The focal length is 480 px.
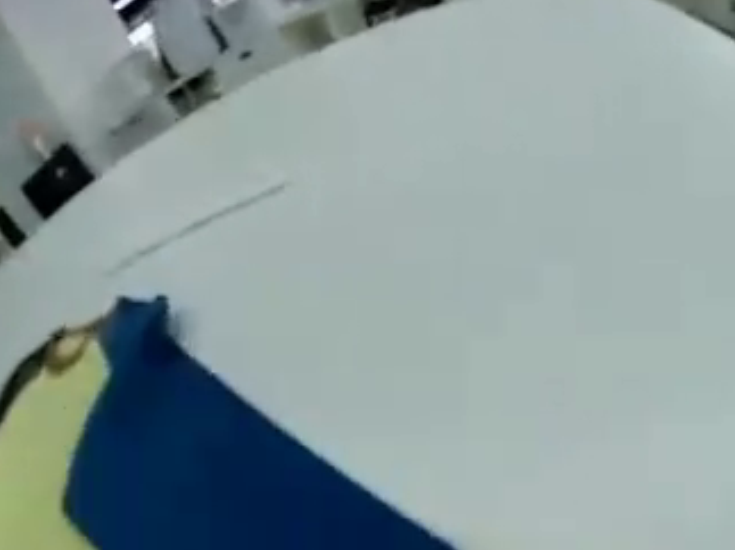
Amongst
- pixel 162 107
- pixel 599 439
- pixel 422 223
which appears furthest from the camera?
pixel 162 107

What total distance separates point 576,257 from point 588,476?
4.44 inches

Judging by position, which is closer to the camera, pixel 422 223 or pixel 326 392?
pixel 326 392

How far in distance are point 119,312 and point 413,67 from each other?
1.410 feet

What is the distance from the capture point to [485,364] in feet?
0.645

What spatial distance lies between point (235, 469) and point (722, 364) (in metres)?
0.199

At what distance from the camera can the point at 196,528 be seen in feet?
0.530

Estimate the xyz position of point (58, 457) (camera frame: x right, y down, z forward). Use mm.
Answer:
(-245, 126, 294)

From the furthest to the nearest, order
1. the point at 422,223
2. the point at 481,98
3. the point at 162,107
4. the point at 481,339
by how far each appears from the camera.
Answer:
the point at 162,107 > the point at 481,98 > the point at 422,223 > the point at 481,339

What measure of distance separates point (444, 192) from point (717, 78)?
0.841 feet

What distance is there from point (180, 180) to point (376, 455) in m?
0.558

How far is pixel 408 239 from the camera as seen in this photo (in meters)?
0.287

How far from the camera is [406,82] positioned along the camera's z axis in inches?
20.46

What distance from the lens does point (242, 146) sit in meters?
0.600

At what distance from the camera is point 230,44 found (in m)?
2.168

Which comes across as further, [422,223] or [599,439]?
[422,223]

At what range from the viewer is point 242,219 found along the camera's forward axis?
0.423 m

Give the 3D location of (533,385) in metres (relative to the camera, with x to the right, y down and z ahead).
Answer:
(0.066, 0.044, 0.179)

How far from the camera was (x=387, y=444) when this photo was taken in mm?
189

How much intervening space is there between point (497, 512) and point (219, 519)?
0.345ft

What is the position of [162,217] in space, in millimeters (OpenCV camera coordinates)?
(-251, -75, 546)

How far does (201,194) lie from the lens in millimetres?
533

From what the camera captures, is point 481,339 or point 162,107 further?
point 162,107
